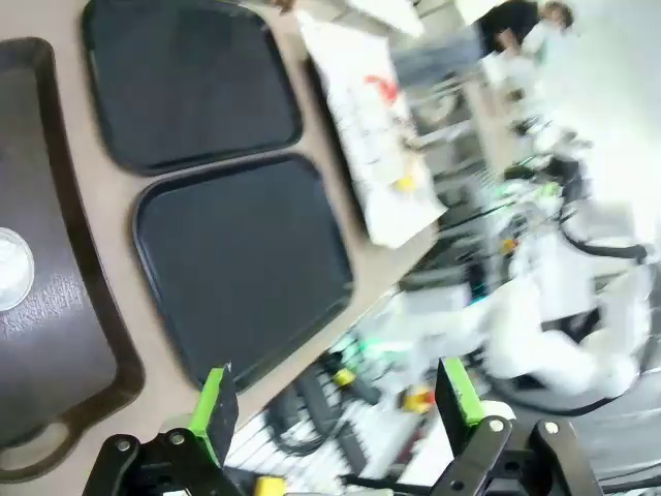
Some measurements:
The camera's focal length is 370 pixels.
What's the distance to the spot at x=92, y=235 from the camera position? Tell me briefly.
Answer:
Close to 30.0 centimeters.
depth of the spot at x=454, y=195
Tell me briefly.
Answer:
Roughly 253.1 centimeters.
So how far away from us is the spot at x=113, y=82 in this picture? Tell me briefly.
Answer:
Roughly 35.1 centimeters.
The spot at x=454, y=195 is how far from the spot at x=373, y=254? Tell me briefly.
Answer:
Just about 202.9 centimeters.
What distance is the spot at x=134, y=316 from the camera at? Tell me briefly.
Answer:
The camera is 34.5 centimeters from the spot at x=134, y=316.
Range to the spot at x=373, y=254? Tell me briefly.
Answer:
About 71.1 centimeters.
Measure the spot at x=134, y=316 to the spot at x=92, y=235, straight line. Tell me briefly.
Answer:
approx 9.6 centimeters
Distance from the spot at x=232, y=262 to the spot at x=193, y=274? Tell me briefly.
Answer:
That's roughly 5.9 centimeters.
